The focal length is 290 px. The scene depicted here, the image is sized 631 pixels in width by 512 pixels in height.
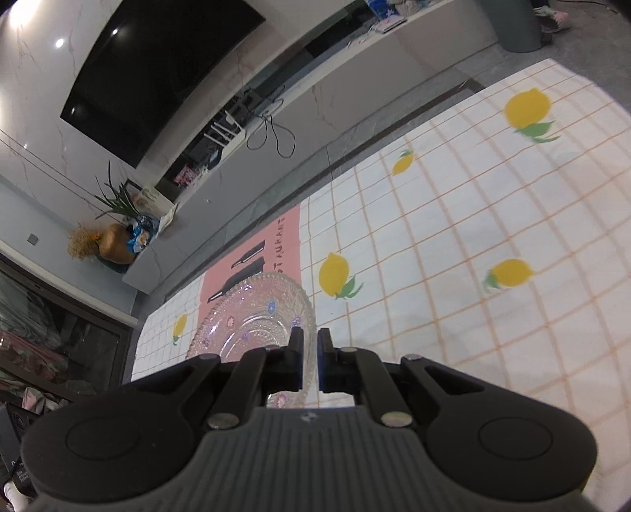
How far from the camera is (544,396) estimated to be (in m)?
0.16

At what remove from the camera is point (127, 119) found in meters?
1.29

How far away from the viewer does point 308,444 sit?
0.159 feet

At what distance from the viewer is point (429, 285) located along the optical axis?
27.8 centimetres

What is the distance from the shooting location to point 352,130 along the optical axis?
1313 millimetres

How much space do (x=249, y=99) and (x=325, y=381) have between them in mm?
1644

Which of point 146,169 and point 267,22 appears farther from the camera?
point 146,169

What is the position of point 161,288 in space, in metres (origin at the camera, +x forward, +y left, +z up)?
(2.212, 1.225, -0.184)

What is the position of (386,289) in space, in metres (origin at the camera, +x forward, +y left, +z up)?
(0.312, -0.082, -0.026)

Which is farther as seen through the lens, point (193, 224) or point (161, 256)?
point (161, 256)

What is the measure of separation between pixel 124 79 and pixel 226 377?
1727mm

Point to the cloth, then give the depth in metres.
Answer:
[453, 244], 0.279 metres

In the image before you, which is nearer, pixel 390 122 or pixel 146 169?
pixel 390 122

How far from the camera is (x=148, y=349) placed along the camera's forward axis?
72.0cm

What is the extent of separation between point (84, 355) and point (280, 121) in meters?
2.77

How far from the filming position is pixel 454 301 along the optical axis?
0.25 m

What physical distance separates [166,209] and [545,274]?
2.10 metres

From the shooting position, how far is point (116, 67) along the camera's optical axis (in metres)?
1.03
